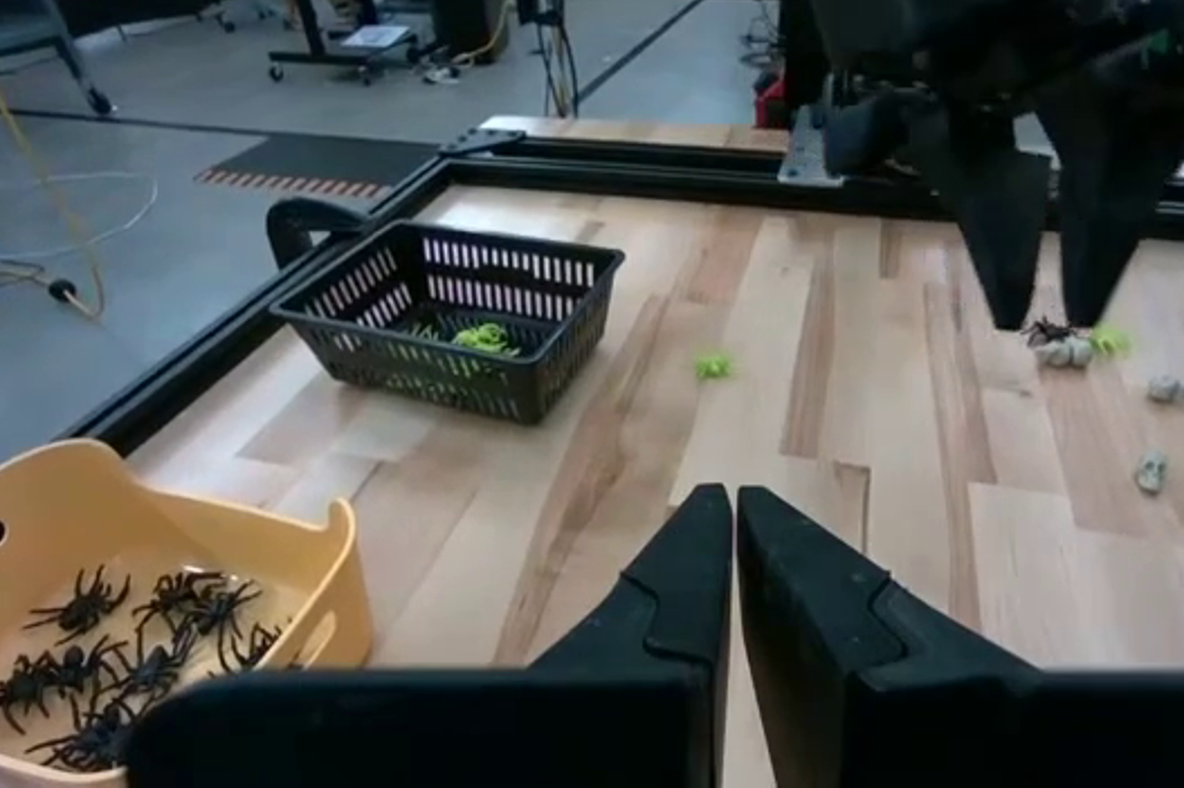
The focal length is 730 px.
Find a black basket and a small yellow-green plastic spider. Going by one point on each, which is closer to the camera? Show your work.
Black basket: pixel (432, 281), depth ≈ 45.2 cm
Small yellow-green plastic spider: pixel (713, 362), depth ≈ 40.8 cm
Depths: 40.8 < 45.2
Closer: small yellow-green plastic spider
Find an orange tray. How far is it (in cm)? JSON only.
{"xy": [79, 519], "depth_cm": 28.5}
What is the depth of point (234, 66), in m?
4.103
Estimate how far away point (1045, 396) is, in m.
0.379
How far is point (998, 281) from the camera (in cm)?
26.6
